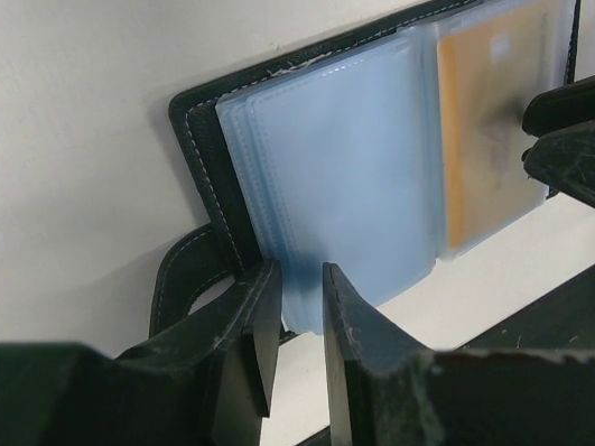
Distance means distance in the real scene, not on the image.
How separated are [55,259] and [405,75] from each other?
0.377 ft

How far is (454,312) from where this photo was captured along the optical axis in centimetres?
22.7

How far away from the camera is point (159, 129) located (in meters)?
0.117

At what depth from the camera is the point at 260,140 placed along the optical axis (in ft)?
0.405

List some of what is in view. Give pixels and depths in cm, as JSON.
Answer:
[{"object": "gold card", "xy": [499, 127], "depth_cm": 16.1}]

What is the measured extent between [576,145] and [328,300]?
86mm

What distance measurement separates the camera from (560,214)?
23.4 cm

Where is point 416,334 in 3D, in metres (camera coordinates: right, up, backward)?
(0.060, -0.056, -0.220)

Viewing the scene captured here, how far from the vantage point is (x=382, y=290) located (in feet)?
0.570

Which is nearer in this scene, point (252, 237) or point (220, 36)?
point (220, 36)

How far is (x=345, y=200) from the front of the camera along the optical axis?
146mm

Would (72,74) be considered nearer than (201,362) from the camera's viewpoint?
No

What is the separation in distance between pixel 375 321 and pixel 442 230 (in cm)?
9.5

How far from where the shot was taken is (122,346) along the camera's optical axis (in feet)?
0.466

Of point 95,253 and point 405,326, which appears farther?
point 405,326

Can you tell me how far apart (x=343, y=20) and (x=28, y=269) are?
11.1 cm

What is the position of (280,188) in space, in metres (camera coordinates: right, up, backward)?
(-0.005, 0.010, -0.133)

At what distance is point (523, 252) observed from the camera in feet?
0.764
